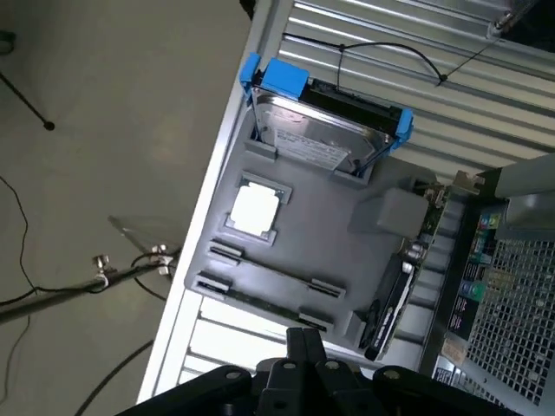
(1) how far away is the long narrow groove at pixel (272,270) from the camera in this shot
Measure in inches.
Solution: about 13.6 inches
(2) What is the Euclidean distance between the point at (530,235) and the long narrow groove at pixel (272,270), in inches?
Solution: about 8.9 inches
(3) How far is the white-topped processor at pixel (254,210) from where the picture was taken, in inches?
Solution: about 13.8 inches
